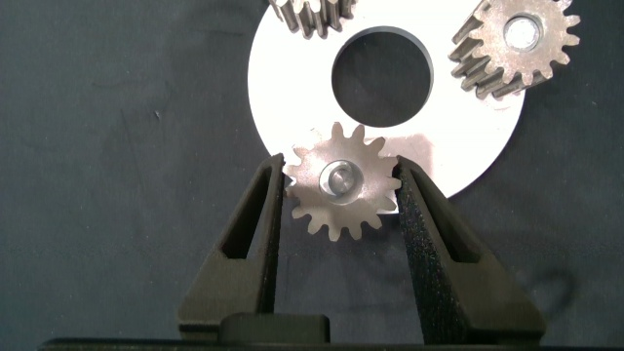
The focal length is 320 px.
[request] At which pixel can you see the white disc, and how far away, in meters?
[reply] <284, 93>, 0.163 m
